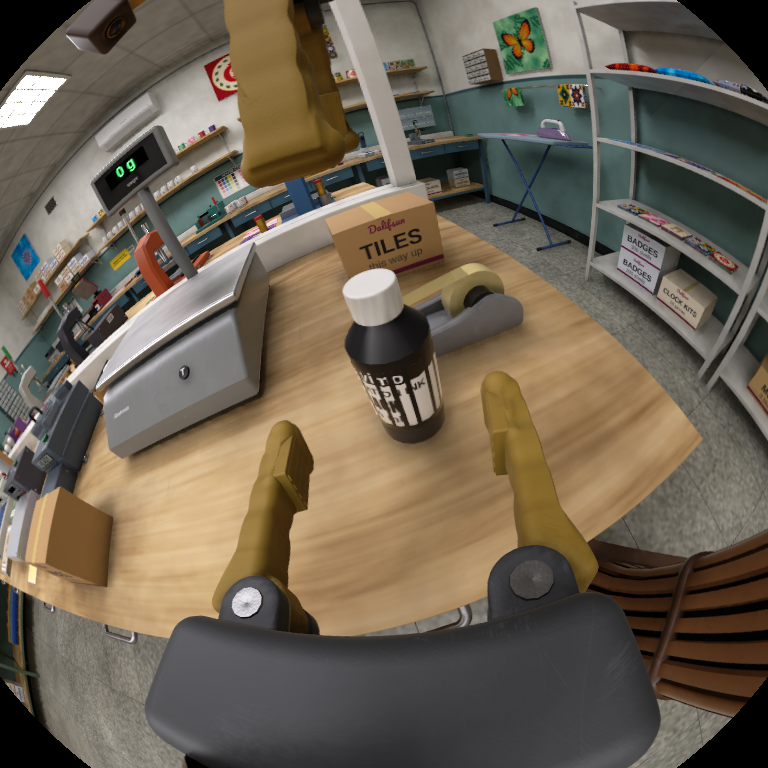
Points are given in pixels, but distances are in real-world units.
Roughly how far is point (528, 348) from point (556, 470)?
0.13m

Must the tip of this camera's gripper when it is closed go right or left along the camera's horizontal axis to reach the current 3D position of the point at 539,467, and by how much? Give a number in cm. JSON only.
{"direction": "right", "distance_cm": 4.1}

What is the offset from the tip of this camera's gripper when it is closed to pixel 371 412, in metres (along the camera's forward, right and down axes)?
(0.138, -0.015, 0.008)

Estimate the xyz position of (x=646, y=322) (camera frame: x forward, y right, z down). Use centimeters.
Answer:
(117.8, 152.6, -35.7)

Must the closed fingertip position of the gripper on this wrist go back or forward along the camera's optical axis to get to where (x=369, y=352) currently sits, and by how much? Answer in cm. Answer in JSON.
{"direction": "forward", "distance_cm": 3.2}

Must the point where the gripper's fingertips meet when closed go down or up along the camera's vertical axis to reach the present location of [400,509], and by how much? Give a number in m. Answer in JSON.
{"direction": "down", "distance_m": 0.076}

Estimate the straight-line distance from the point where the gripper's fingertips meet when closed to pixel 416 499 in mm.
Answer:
103

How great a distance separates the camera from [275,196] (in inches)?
85.90

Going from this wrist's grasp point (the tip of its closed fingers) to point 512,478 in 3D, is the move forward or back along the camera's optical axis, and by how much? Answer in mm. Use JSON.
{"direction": "back", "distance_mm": 50}

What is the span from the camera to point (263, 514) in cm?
8.5

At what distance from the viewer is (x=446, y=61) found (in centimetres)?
172.0

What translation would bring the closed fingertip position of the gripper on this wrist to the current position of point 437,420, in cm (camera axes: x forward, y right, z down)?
(9.2, 3.9, 1.0)

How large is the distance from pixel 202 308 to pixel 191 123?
141.29 inches

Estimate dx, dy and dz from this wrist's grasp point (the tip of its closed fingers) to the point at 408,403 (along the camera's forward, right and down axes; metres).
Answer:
(0.059, 0.013, -0.006)

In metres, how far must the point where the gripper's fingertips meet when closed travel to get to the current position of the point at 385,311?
0.06

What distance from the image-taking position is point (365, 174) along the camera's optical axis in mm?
2817

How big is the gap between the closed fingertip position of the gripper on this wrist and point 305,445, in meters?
0.04

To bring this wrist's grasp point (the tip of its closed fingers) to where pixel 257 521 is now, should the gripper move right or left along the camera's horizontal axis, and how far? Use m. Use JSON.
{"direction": "left", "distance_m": 0.045}

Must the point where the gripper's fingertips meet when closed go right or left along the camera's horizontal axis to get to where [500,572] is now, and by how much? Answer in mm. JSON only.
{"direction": "right", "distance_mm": 20}

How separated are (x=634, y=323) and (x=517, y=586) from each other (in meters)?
1.86
